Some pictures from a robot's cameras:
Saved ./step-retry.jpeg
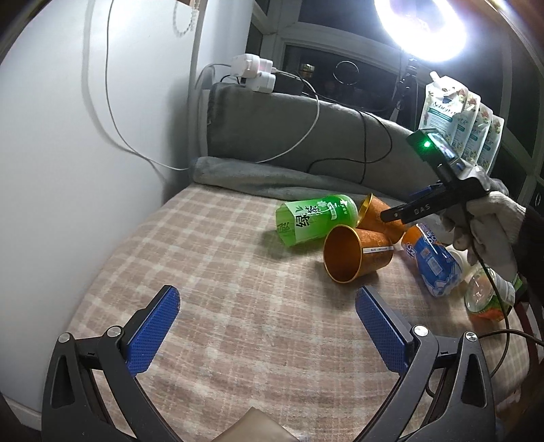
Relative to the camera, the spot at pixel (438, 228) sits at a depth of thirty-five centimetres.
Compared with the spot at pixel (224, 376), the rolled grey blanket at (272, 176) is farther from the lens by twenty-four centimetres.
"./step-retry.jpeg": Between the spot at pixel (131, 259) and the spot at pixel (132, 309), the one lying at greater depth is the spot at pixel (131, 259).
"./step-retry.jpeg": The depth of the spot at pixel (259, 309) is twenty centimetres.
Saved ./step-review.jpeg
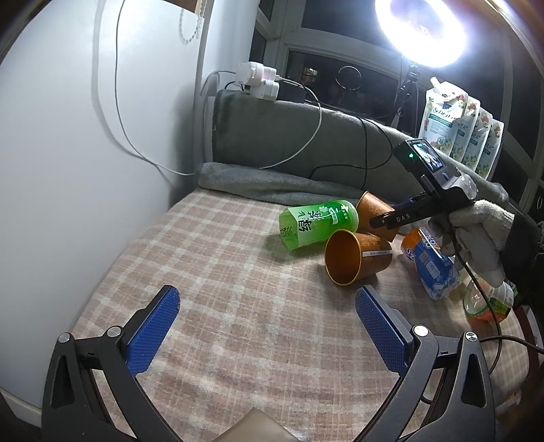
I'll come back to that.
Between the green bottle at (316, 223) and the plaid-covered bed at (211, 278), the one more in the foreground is the plaid-covered bed.
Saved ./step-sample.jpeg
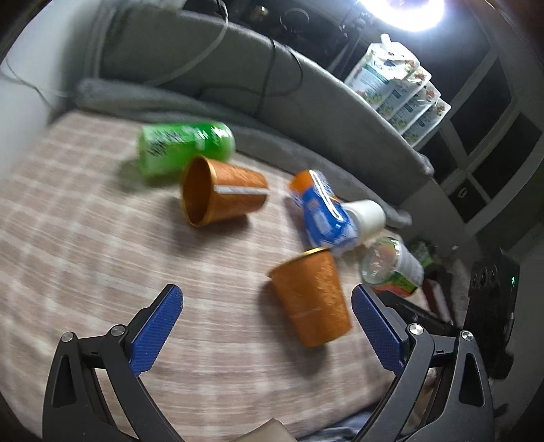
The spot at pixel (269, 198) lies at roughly thirty-one centimetres from the camera.
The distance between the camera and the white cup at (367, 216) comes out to thirty centimetres.
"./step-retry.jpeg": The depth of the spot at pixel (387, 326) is seven centimetres.
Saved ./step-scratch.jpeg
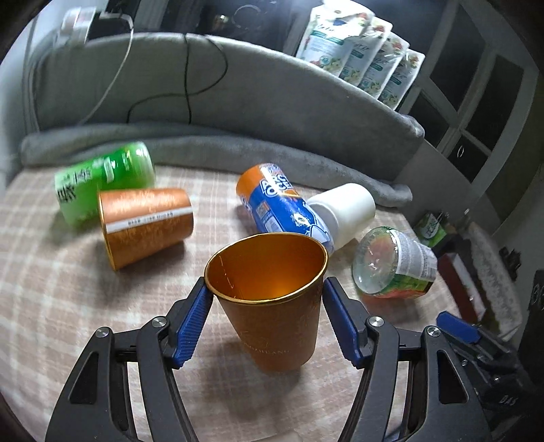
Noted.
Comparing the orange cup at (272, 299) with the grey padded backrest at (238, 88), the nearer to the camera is the orange cup.
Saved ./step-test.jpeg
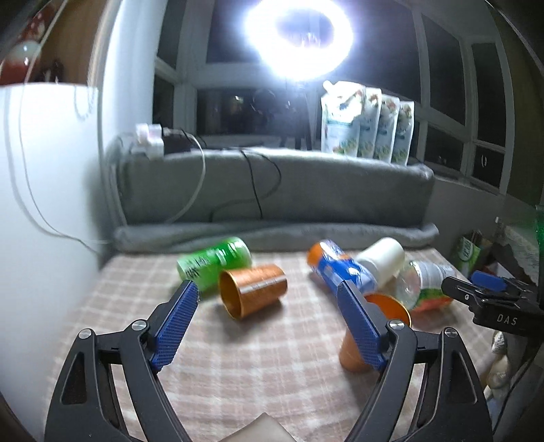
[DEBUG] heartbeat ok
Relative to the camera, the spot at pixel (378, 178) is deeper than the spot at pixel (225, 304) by fourteen centimetres.
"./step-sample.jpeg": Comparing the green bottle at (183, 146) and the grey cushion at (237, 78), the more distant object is the grey cushion.
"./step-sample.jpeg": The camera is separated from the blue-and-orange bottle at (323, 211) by twenty-seven centimetres.
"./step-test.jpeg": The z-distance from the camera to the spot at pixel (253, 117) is one hundred six centimetres.
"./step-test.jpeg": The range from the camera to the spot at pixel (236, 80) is ninety-one centimetres.
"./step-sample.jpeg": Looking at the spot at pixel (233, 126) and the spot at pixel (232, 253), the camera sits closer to the spot at pixel (232, 253).
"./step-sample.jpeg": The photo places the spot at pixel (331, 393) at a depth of sixteen centimetres.
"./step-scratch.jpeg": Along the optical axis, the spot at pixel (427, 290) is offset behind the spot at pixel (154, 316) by six centimetres.
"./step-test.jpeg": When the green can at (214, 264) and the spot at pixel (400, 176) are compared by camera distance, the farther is the spot at pixel (400, 176).
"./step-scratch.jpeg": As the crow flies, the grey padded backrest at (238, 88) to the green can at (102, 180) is twenty-two centimetres.
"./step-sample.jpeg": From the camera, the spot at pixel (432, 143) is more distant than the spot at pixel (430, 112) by seventy-one centimetres.
